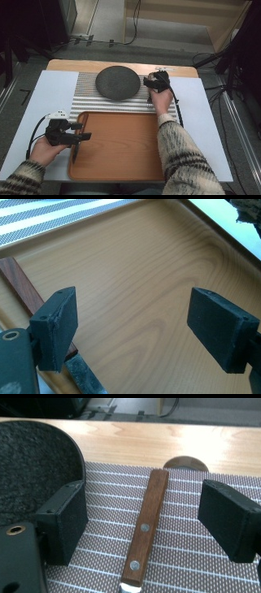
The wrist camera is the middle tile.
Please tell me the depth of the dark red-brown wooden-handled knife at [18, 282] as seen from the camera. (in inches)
5.2

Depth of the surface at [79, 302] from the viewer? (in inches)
6.1

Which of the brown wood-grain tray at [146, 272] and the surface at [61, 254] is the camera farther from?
brown wood-grain tray at [146, 272]

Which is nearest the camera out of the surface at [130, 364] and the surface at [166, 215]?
surface at [130, 364]

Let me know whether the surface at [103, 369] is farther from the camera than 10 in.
no

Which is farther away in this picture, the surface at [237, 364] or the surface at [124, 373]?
surface at [124, 373]

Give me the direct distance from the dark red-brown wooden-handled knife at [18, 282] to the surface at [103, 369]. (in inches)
3.8

